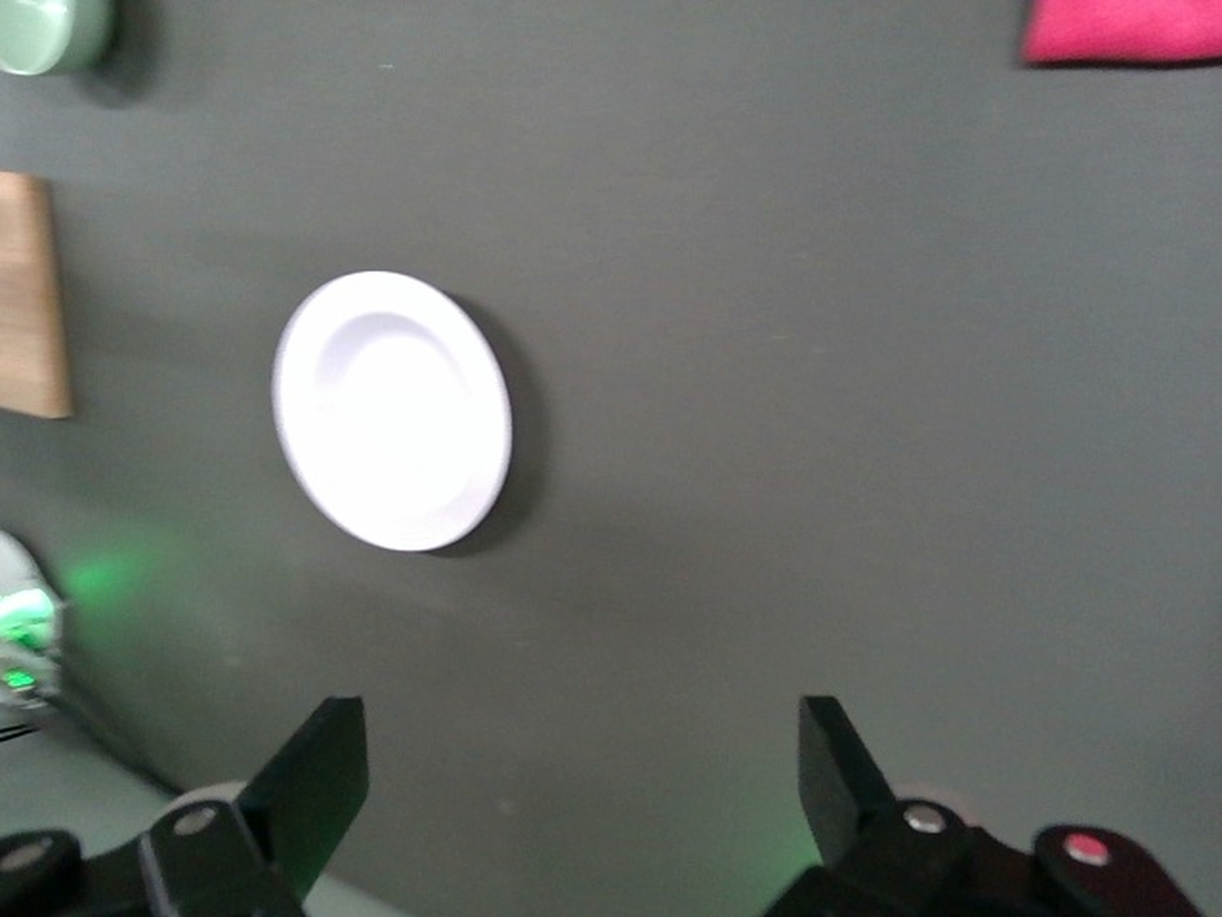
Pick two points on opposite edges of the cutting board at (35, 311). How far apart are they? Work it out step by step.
Physical span ~ 24.0 cm
Edge pixels: (35, 178), (35, 415)
Span in the image = 415 - 178 = 237 px
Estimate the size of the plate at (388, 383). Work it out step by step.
Physical span ~ 21.8 cm
Edge pixels: (392, 274), (392, 549)
Span in the image = 549 - 274 = 275 px
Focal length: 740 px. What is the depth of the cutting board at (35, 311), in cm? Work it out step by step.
Distance from the camera = focal length * physical span / span in the image = 740 * 24.0 / 237 = 74.9 cm
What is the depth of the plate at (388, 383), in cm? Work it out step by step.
Distance from the camera = focal length * physical span / span in the image = 740 * 21.8 / 275 = 58.7 cm
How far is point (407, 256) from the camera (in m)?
0.58
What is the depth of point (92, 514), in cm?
79.7
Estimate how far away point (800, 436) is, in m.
0.49
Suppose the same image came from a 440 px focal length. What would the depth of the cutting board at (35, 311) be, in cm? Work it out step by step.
Distance from the camera = focal length * physical span / span in the image = 440 * 24.0 / 237 = 44.6 cm
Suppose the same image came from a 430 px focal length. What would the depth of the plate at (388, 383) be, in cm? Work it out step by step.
Distance from the camera = focal length * physical span / span in the image = 430 * 21.8 / 275 = 34.1 cm
